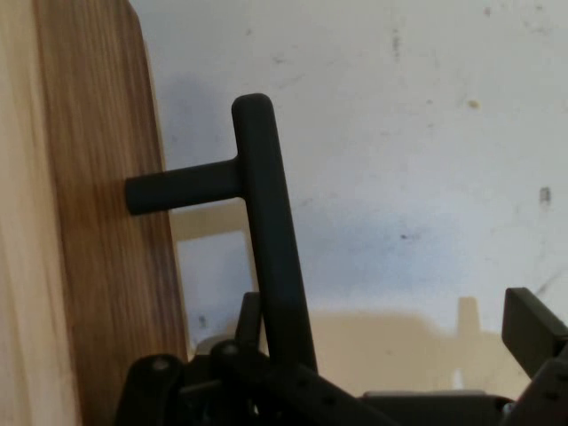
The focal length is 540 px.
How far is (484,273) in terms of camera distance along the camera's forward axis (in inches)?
9.27

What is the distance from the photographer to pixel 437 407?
0.353 feet

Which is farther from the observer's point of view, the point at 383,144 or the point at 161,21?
the point at 161,21

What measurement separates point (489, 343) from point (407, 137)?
3.83 inches

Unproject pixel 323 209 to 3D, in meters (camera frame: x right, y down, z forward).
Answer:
(0.018, -0.001, 0.247)

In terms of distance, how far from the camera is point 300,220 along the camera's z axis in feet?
0.810

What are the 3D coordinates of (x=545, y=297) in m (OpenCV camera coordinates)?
(0.111, 0.037, 0.231)

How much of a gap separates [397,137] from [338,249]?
0.059 meters

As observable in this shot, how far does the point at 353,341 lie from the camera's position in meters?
0.237

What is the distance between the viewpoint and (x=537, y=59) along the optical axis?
247 mm

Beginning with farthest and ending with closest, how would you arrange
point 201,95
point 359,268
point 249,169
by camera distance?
point 201,95 > point 359,268 > point 249,169

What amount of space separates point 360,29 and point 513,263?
12.8cm

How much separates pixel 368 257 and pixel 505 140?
0.265ft

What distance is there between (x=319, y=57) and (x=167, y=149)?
0.085 metres

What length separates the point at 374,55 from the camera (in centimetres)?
25.5

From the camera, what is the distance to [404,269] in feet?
0.784

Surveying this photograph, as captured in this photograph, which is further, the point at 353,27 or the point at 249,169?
the point at 353,27

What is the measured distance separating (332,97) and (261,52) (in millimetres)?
41

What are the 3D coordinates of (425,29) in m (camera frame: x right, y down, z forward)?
(0.066, -0.086, 0.255)

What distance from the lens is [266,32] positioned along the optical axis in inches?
10.33

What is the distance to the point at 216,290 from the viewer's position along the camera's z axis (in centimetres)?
24.6

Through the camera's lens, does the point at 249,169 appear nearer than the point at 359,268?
Yes

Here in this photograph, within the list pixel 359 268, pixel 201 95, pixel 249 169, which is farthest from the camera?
pixel 201 95
